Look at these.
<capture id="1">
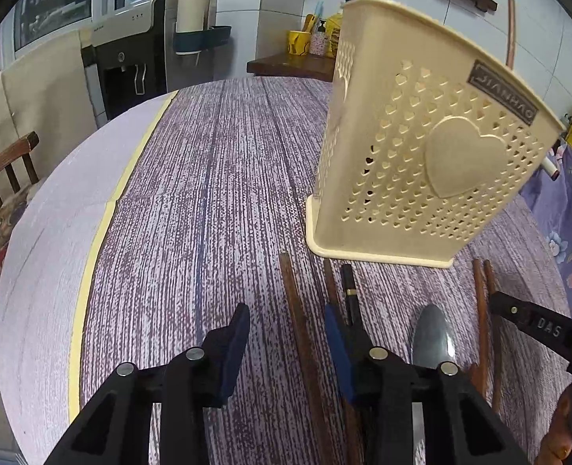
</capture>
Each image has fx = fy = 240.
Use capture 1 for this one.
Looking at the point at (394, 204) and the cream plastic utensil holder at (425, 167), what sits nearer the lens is the cream plastic utensil holder at (425, 167).
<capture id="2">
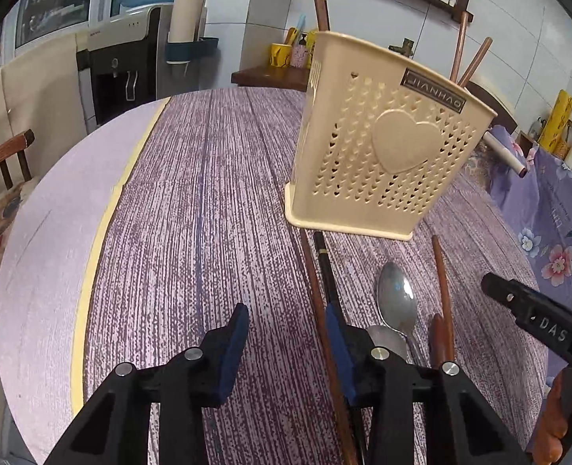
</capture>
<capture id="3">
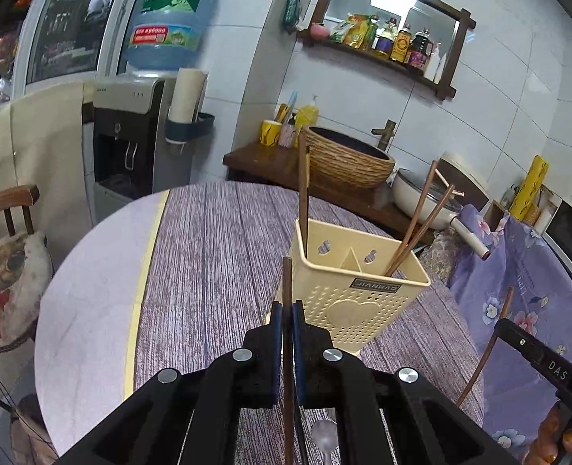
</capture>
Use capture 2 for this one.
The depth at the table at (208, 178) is 23.4 cm.
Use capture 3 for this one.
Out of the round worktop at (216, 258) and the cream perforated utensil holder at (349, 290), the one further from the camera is the round worktop.
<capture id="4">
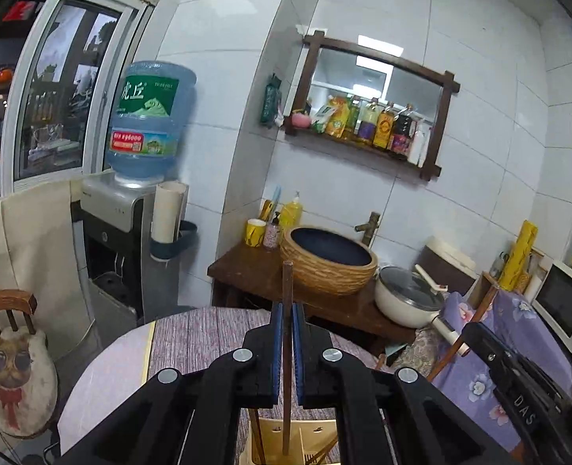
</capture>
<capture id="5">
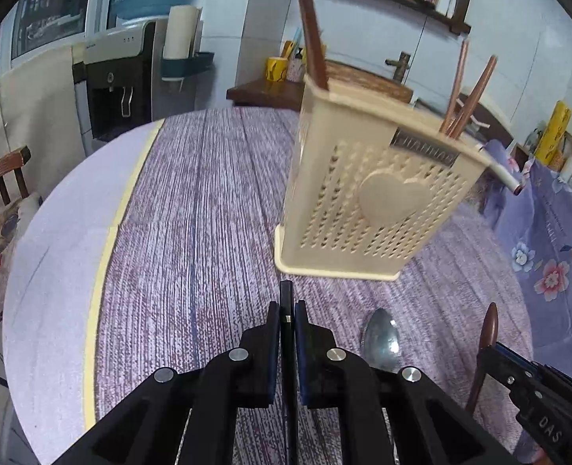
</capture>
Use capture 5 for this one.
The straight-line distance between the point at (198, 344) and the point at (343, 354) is 12.8 cm.
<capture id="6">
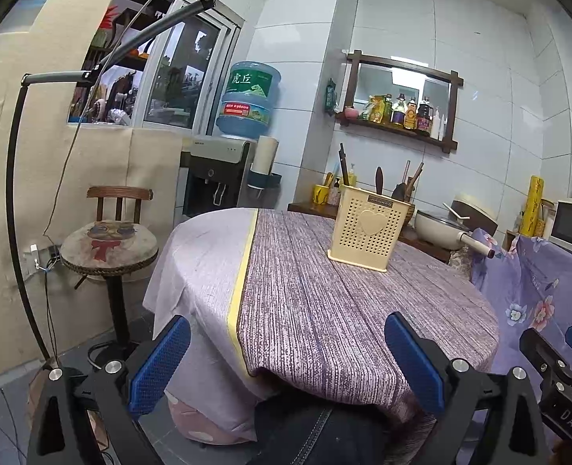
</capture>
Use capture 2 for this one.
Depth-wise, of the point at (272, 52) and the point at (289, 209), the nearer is the point at (289, 209).
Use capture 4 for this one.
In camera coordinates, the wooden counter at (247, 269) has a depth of 89.6 cm.
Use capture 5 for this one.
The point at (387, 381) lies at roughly 6.2 cm from the camera.
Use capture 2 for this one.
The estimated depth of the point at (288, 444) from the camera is 9.6 cm.
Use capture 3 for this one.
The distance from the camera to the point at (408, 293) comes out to 21.7 cm.
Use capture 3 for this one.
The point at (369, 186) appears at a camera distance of 81.7 cm.
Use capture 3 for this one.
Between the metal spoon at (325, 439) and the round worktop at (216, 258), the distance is 30.8 cm.
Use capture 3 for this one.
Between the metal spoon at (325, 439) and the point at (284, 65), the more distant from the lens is the point at (284, 65).
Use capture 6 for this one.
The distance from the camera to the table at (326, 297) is 33.8 cm.
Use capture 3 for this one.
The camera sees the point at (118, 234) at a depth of 35.1 cm.
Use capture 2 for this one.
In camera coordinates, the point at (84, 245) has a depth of 15.4 cm.
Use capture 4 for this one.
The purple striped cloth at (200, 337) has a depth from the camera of 51.6 cm.
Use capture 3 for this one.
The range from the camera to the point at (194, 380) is 6.2 cm.
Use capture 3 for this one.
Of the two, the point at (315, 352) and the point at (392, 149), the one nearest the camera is the point at (315, 352).
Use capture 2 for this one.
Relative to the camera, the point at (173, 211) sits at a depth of 19.7 cm.
